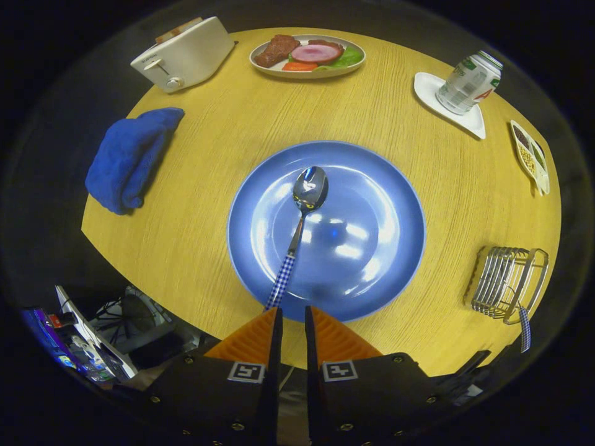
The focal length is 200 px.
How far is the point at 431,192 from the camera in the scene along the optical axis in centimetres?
20.9

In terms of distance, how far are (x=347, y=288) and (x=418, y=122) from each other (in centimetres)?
27.4

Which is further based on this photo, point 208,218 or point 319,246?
point 208,218

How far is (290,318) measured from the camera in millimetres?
180

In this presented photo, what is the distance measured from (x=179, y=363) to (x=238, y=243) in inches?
6.00

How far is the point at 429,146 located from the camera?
0.21 metres

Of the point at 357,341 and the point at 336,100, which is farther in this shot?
the point at 336,100

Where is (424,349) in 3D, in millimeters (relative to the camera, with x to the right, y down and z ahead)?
(174, 194, 181)

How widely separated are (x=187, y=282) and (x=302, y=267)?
156 mm

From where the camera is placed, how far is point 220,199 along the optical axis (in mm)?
237

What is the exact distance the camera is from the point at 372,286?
0.20 m

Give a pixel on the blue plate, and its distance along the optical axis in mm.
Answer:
(385, 186), 205 mm

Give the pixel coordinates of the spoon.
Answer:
(302, 220)

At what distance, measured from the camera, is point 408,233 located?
0.636ft

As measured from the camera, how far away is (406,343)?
0.19 m

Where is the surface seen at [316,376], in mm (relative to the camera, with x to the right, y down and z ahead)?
(8, 75, 62)

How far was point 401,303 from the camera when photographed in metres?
0.20

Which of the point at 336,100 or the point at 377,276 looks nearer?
the point at 377,276

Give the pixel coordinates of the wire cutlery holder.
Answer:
(506, 282)

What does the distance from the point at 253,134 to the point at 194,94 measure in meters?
0.20
